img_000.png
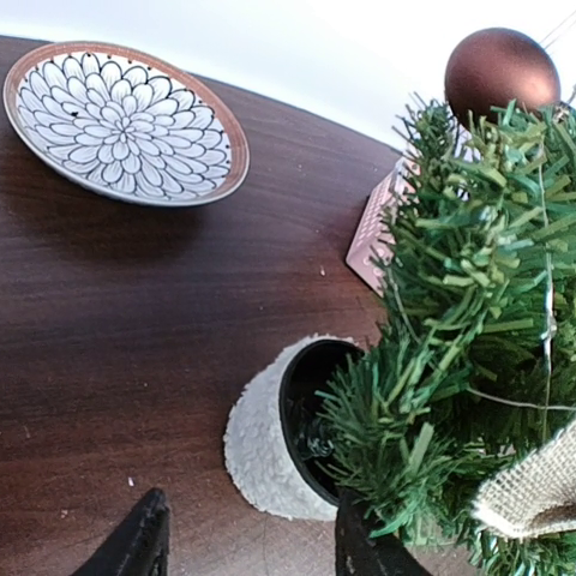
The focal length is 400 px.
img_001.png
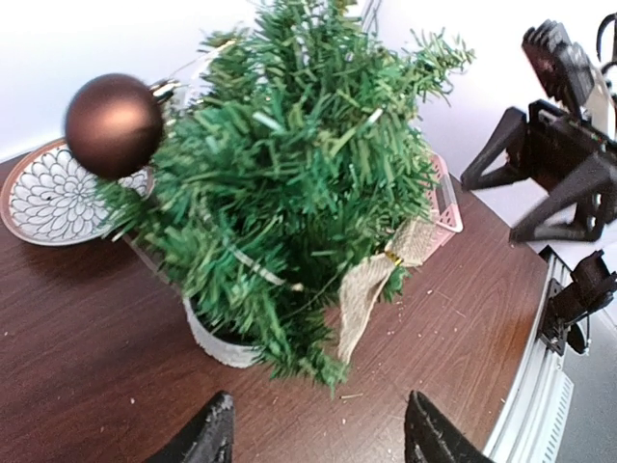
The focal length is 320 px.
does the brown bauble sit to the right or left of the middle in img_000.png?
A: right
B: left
A
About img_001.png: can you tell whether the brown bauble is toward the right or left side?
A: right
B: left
B
